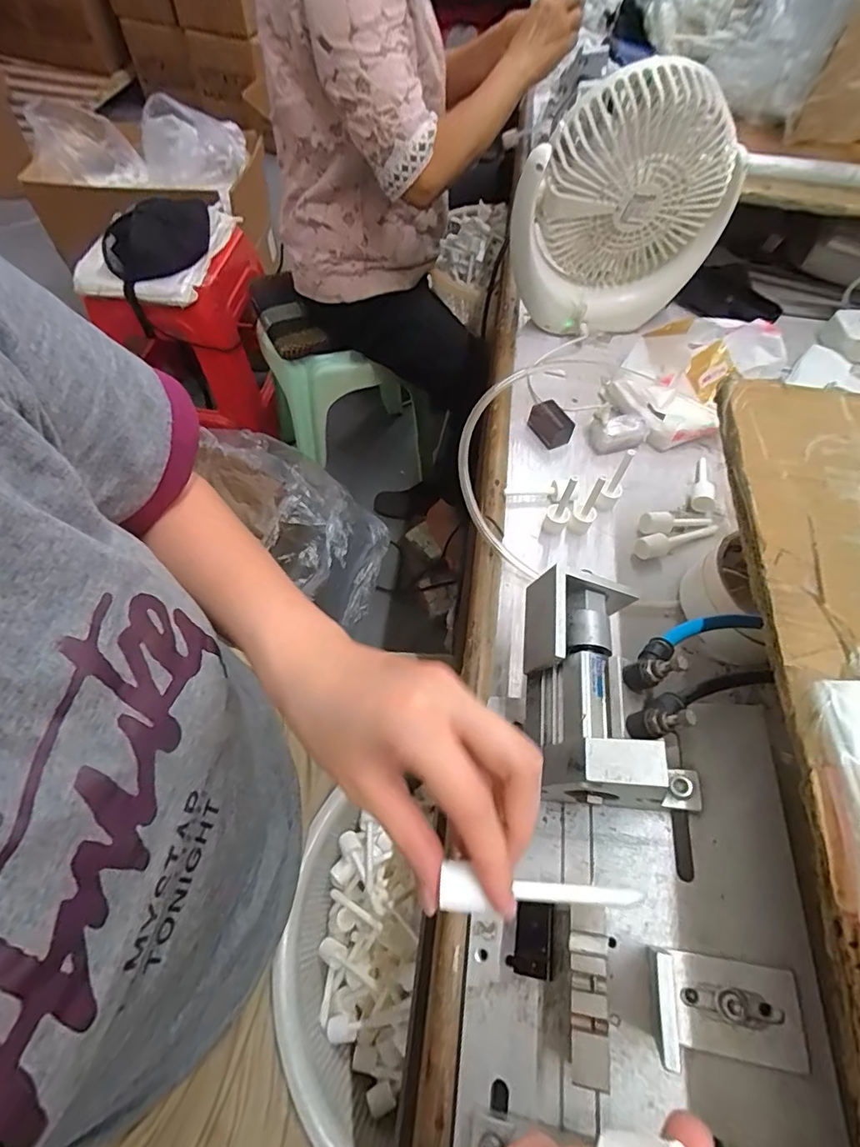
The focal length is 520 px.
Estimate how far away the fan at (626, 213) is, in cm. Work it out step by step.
Edges: (721, 88), (529, 316)
Actual size ≈ 28.2 cm
Size in the image = √((721 - 529)² + (316 - 88)²) = 298 px
Depth = focal length × actual size / size in the image = 520 × 28.2 / 298 = 49.2 cm
